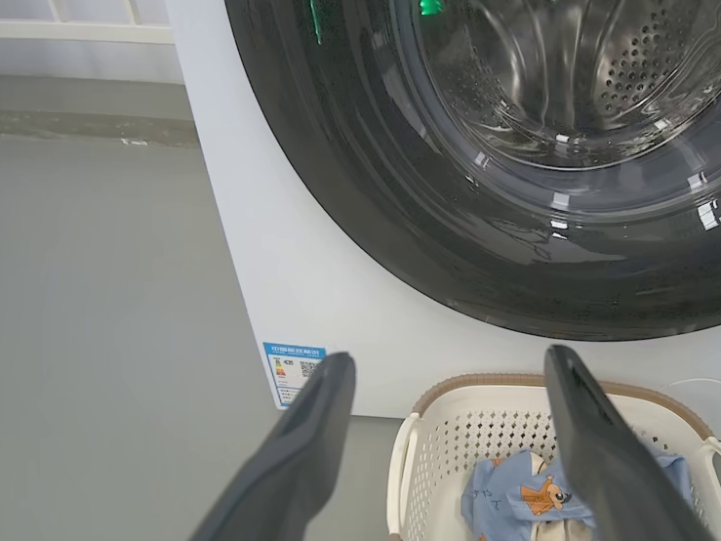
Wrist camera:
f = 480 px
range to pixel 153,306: 77.8 centimeters
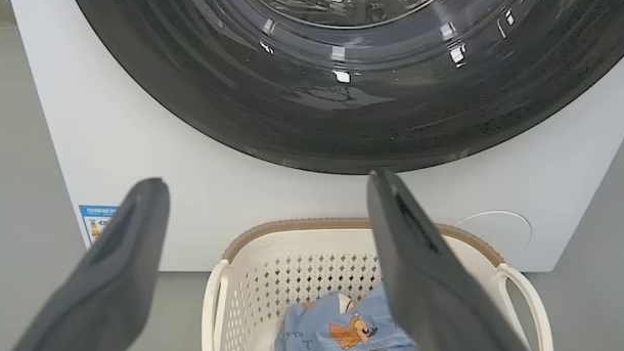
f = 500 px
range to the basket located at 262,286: 56.6 centimeters
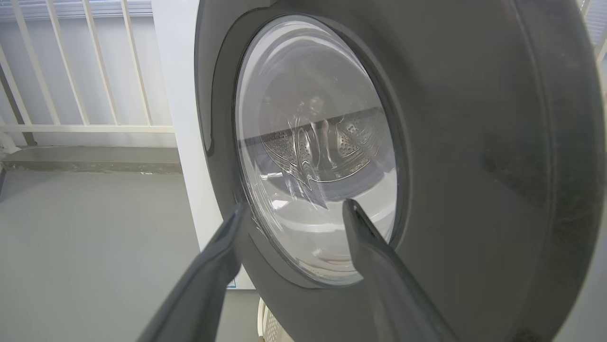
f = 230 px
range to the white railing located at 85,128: 122.0 centimeters
